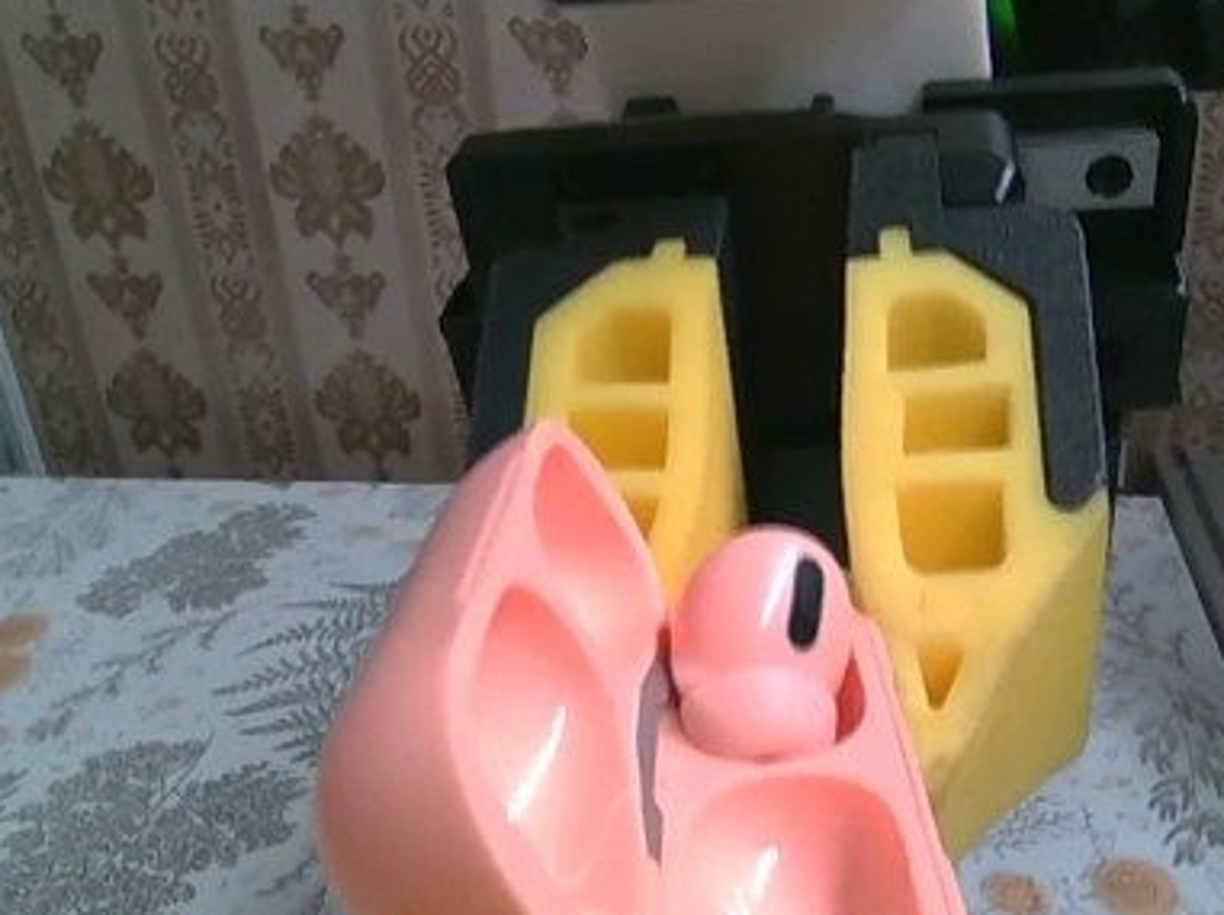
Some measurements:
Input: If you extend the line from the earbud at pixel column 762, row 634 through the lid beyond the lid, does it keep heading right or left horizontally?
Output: Left
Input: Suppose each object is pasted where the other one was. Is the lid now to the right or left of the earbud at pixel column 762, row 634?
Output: Right
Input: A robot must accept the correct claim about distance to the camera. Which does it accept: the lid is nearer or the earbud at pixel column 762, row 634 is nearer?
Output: The lid is nearer
